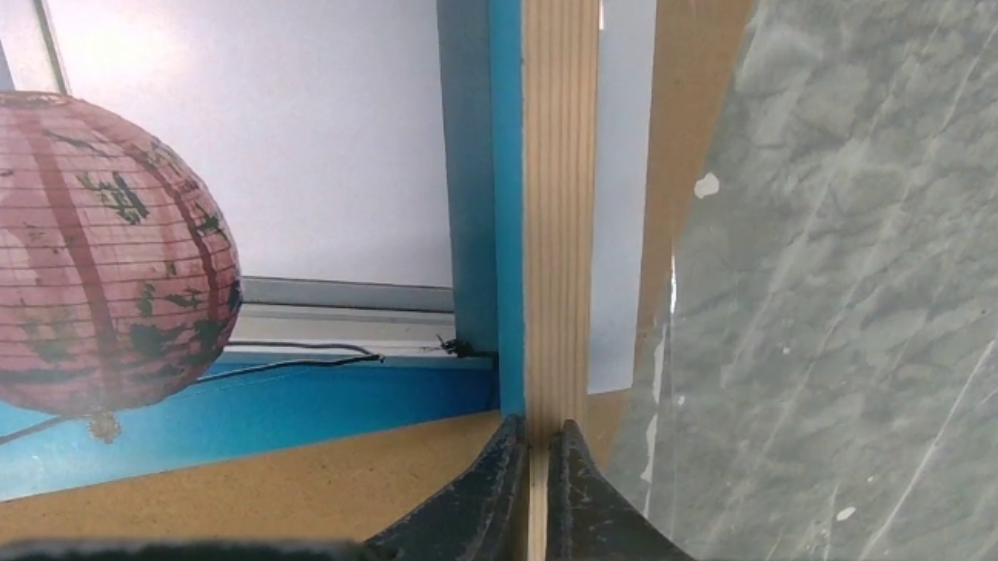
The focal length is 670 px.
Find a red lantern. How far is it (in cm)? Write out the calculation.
Location: (71, 221)
Opposite edges: (30, 93), (131, 407)
Apparent span = √((131 - 30)² + (407 - 93)²) = 330 px
Physical span ≈ 5.8 cm
Depth = focal length · physical span / apparent span = 670 · 5.8 / 330 = 11.8 cm
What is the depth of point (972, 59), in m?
0.182
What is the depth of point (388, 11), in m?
0.123
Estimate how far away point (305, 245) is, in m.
0.134
